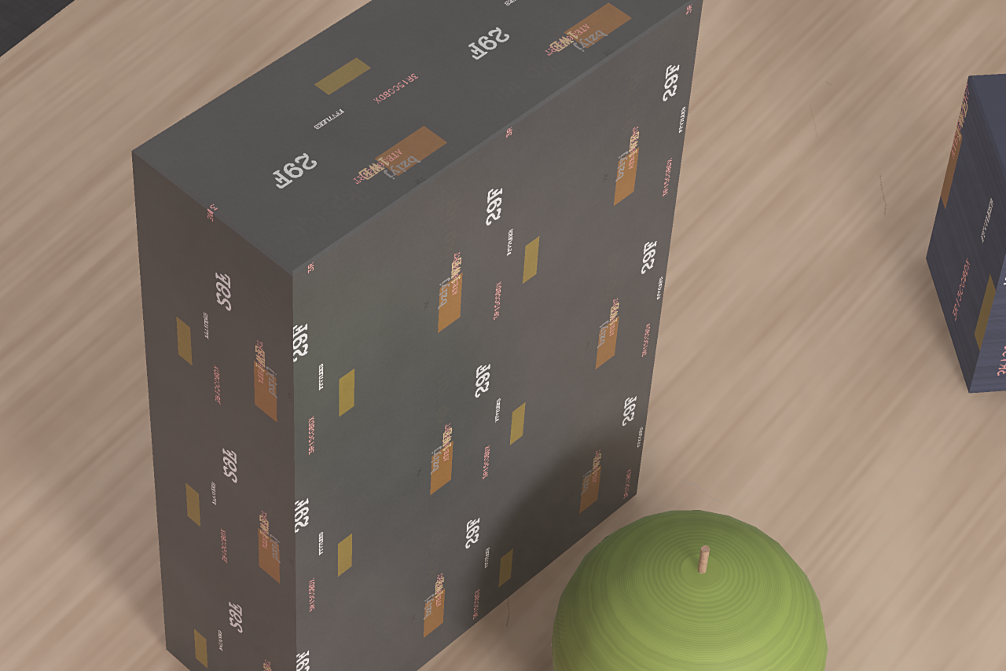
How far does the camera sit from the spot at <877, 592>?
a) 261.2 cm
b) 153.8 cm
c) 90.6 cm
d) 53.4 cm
c
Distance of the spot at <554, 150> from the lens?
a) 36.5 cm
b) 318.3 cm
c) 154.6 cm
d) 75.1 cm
d
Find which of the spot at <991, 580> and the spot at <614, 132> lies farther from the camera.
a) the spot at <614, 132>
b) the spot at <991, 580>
b
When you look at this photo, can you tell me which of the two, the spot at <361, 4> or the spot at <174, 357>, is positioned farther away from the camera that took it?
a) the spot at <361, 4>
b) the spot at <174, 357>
a
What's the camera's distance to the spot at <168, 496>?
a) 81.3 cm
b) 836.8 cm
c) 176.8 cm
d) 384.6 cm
a
